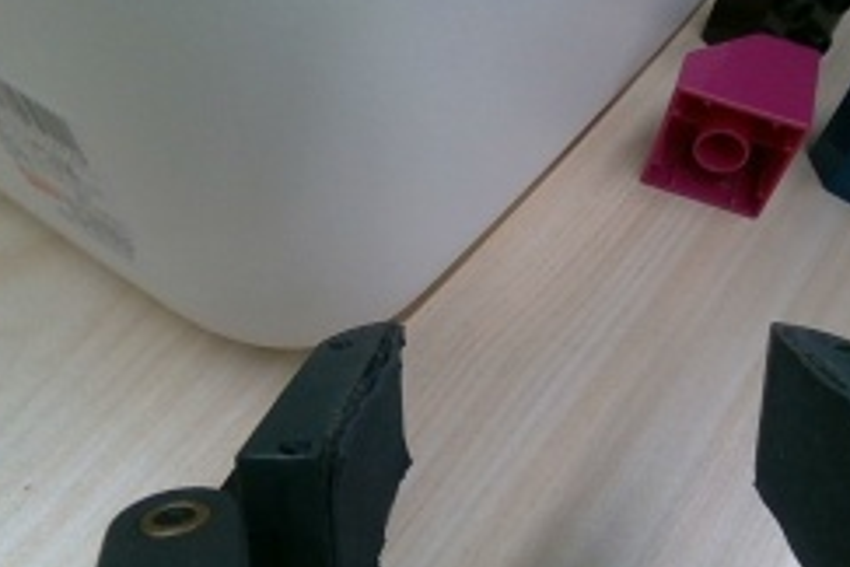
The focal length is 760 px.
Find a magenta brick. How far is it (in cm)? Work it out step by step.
Location: (739, 110)
Edges: (707, 201), (767, 37)
Span in pixels = sqrt((767 - 707)^2 + (201 - 37)^2) = 175 px
Physical span ≈ 4.1 cm
Depth = focal length * physical span / span in pixels = 760 * 4.1 / 175 = 17.8 cm
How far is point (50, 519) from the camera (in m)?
0.137
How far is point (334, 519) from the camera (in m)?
0.070
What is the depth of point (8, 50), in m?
0.095
